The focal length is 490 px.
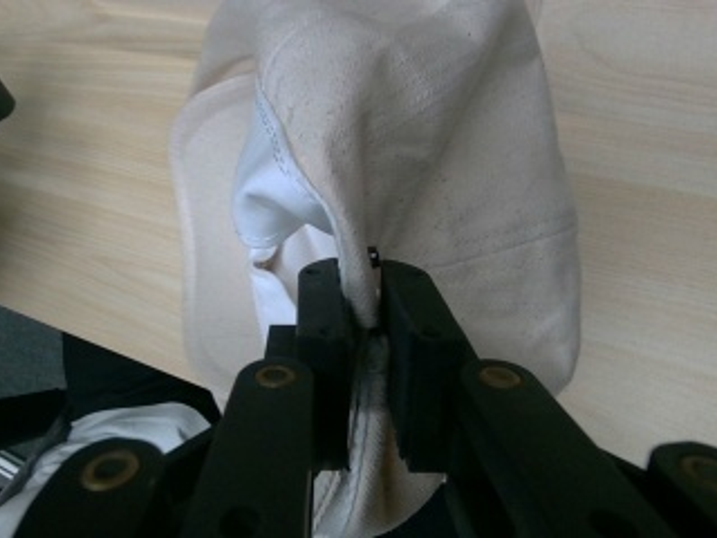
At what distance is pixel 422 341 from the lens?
0.076 metres

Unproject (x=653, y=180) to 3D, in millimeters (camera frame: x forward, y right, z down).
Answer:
(242, 139, -42)

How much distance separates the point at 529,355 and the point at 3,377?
163.8 centimetres

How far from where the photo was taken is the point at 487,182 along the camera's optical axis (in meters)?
0.165

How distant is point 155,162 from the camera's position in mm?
324

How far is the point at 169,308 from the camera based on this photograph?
33.7cm

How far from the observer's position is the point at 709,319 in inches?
9.62

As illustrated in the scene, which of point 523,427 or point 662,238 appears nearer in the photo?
point 523,427

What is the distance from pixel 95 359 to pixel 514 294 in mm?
447

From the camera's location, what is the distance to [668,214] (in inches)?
9.55

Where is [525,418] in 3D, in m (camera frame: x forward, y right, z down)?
(0.064, 0.021, 0.019)

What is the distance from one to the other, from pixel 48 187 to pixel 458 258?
33.9 cm

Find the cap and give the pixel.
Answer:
(426,144)

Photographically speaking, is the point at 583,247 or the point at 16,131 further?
the point at 16,131

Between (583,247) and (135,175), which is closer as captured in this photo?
(583,247)

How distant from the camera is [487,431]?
0.205 feet

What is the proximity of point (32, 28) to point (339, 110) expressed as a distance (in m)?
0.368

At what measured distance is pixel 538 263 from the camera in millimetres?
174
